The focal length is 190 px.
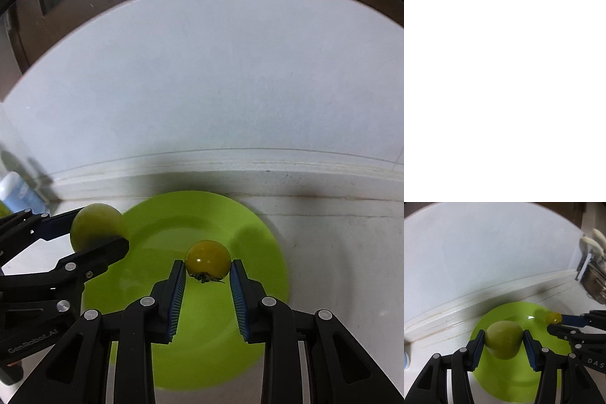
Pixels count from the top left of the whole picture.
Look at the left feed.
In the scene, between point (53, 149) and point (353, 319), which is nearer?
point (353, 319)

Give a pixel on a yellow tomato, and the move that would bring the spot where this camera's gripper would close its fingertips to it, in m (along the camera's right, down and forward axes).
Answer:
[208, 256], offset (-0.001, -0.011, -0.014)

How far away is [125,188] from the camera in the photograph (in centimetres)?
27.1

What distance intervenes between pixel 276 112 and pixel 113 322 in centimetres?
20.6

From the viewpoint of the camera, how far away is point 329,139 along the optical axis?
0.562 feet

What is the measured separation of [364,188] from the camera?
7.52 inches

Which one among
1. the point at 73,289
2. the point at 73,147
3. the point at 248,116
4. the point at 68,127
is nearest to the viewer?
the point at 73,289

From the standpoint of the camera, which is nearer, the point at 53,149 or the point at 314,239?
the point at 314,239

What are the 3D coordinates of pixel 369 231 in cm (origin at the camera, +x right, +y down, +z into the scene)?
(21.8, 3.5, 17.5)

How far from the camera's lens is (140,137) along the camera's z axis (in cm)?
21.2

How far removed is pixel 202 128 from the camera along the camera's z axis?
0.640ft

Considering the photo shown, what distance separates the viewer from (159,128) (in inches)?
7.95

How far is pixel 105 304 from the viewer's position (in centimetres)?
17.2

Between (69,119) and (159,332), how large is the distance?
262mm

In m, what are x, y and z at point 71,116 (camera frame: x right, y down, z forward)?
(-0.169, -0.113, 0.188)

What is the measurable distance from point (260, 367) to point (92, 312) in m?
0.155

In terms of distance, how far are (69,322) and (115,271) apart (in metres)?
0.146

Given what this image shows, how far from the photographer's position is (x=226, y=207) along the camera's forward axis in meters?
0.216
